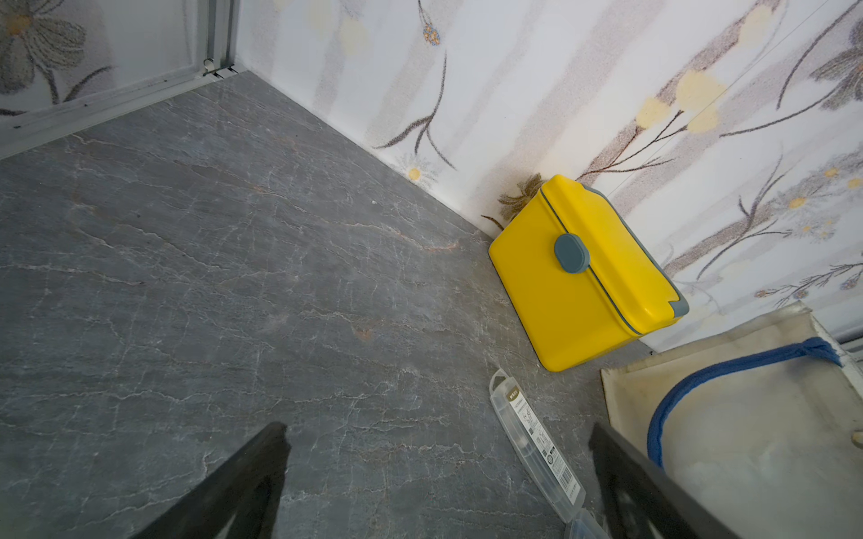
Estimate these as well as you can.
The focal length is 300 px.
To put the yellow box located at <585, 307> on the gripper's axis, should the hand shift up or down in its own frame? down
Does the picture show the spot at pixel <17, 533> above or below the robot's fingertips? below
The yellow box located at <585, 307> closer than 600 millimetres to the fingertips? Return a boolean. true
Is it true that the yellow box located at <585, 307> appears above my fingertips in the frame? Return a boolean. true
